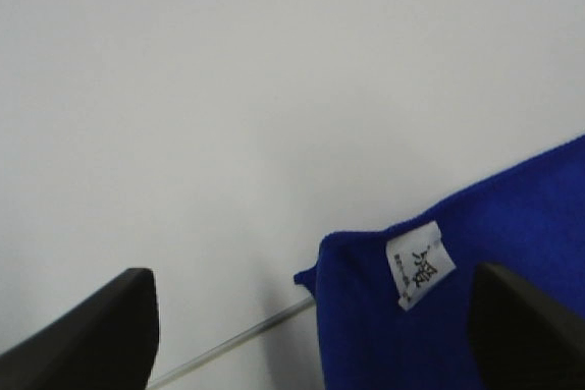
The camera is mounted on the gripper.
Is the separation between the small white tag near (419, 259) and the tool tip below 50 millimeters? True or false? false
